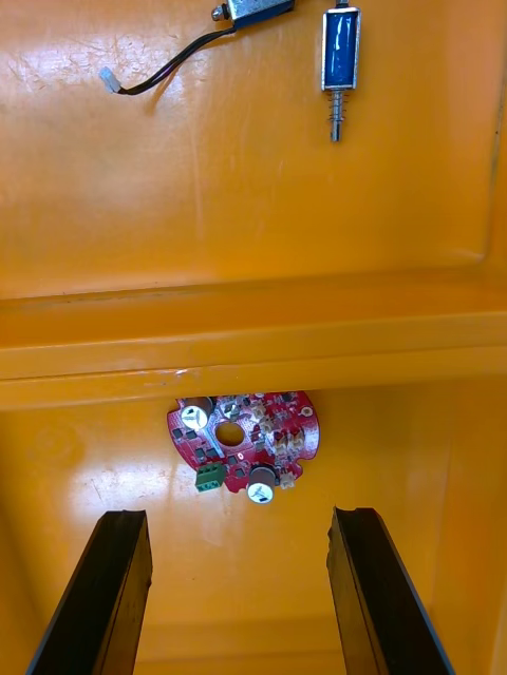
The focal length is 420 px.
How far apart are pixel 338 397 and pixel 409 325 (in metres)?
0.094

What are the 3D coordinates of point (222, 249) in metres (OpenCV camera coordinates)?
(-0.011, -0.042, 0.223)

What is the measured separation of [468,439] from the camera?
0.245m

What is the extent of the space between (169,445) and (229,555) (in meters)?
0.099

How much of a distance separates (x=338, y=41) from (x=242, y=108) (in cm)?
5.1

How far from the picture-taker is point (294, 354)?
0.174 metres

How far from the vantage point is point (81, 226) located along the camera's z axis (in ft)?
0.717

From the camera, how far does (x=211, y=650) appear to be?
0.326 meters

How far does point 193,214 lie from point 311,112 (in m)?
0.076

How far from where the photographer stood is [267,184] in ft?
0.696

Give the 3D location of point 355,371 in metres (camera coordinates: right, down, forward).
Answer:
(0.048, 0.019, 0.177)

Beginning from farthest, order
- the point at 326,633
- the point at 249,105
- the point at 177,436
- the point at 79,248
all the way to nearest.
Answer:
the point at 326,633 > the point at 177,436 > the point at 79,248 > the point at 249,105

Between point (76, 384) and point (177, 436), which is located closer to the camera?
point (76, 384)

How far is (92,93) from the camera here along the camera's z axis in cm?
19.8

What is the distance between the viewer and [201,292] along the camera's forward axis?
0.739 feet

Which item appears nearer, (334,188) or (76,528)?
(334,188)

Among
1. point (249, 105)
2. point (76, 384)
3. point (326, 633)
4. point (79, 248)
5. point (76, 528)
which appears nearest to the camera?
point (76, 384)

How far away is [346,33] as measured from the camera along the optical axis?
17.6 cm

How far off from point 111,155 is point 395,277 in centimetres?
16.1

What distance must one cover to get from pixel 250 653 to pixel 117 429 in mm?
225

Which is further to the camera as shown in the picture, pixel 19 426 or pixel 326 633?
pixel 326 633

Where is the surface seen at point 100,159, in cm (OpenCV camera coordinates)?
(-7.2, -8.5, 20.8)

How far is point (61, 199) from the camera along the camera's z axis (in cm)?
21.4
